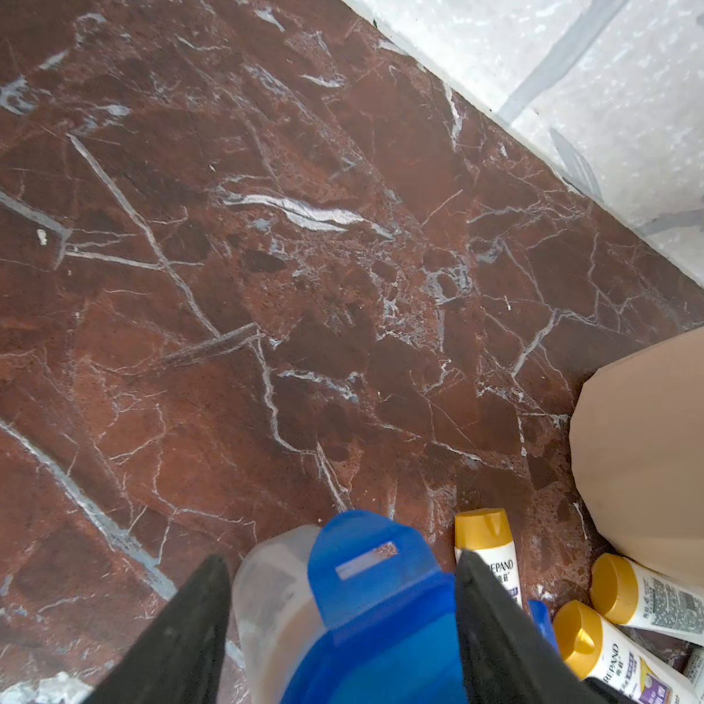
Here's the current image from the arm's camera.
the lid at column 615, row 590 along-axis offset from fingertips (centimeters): 11.6
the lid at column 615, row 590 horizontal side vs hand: right
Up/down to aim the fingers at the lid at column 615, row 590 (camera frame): down
